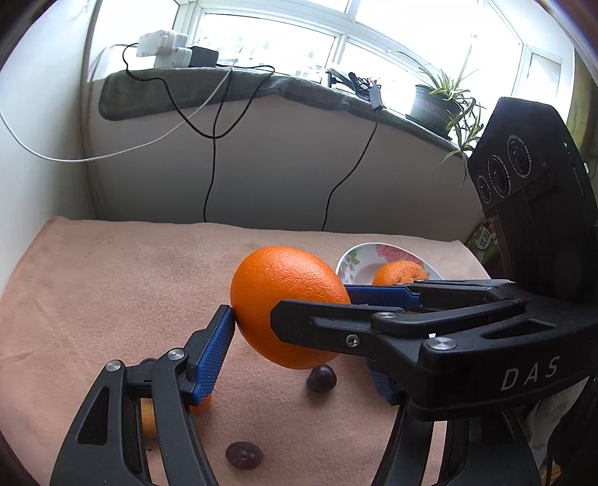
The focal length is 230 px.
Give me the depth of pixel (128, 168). I'd say 31.5 centimeters.
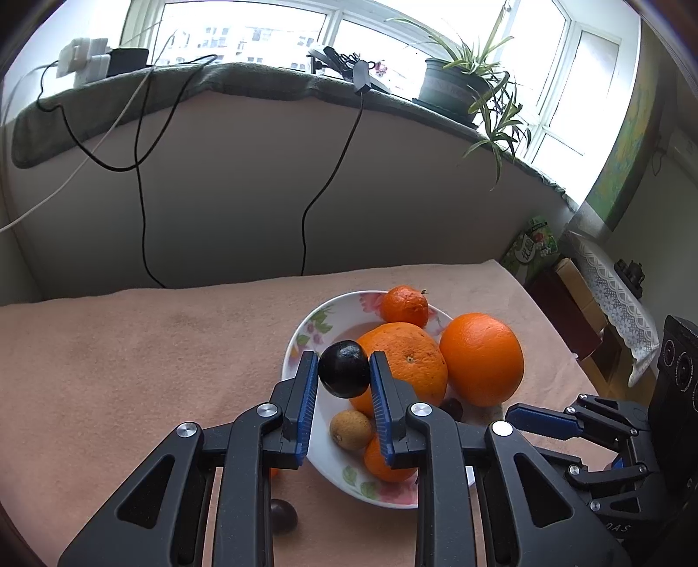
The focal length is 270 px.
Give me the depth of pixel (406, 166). I'd say 38.8 centimeters.
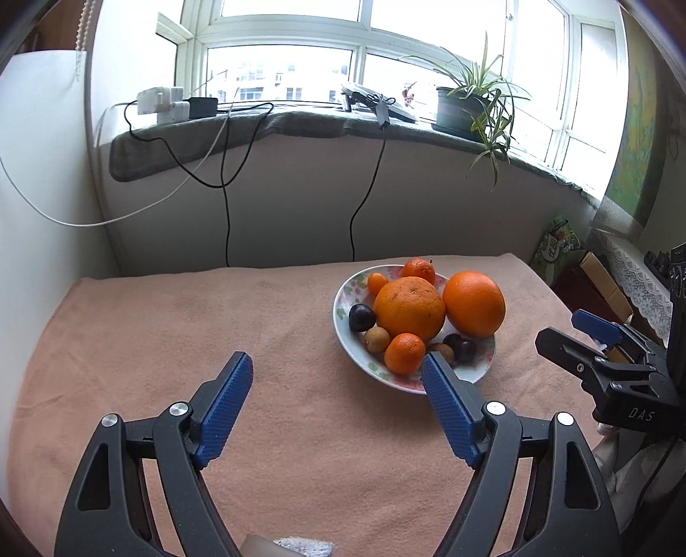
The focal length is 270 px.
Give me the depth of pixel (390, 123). I'd say 40.8 centimeters.
